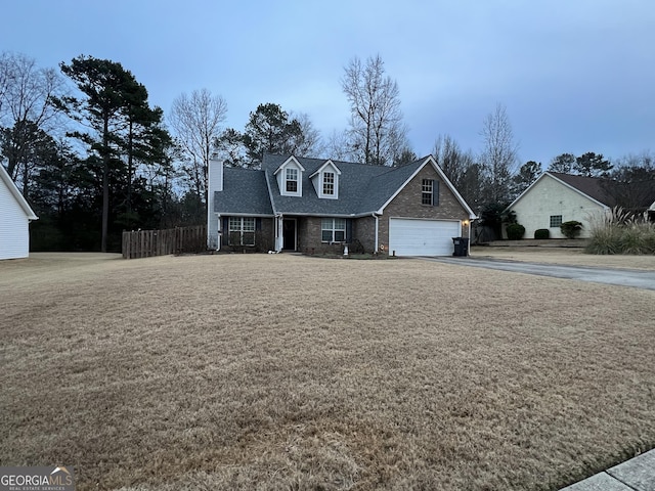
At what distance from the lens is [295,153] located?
33875 mm

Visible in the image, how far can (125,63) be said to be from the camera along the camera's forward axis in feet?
96.3

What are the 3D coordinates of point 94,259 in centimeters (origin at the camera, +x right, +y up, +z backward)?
(-1351, -80, -2008)

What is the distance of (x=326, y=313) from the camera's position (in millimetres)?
5273

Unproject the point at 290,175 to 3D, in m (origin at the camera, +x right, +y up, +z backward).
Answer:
(-2.27, 4.26, -21.03)

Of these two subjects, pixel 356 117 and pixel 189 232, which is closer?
pixel 189 232

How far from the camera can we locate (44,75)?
27.8 m

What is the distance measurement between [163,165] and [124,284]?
28079 millimetres

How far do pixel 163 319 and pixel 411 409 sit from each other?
3825mm

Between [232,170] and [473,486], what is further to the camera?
[232,170]

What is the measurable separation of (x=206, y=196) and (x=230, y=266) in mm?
23990

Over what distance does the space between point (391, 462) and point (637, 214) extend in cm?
3232

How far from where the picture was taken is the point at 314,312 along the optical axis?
17.5 feet

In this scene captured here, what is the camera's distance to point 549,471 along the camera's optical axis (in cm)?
210

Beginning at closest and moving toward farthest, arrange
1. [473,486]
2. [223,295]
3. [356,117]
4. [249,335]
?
1. [473,486]
2. [249,335]
3. [223,295]
4. [356,117]

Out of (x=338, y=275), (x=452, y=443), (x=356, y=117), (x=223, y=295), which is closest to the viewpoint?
(x=452, y=443)

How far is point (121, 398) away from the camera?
2.95 meters

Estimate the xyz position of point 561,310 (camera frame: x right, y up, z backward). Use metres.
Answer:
(3.73, -1.04, -5.52)

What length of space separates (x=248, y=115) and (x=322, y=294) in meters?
31.4

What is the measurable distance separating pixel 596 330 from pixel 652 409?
201cm

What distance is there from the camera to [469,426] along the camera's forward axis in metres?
2.53

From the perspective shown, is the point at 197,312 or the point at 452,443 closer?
the point at 452,443

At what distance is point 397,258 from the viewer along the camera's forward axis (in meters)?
16.5
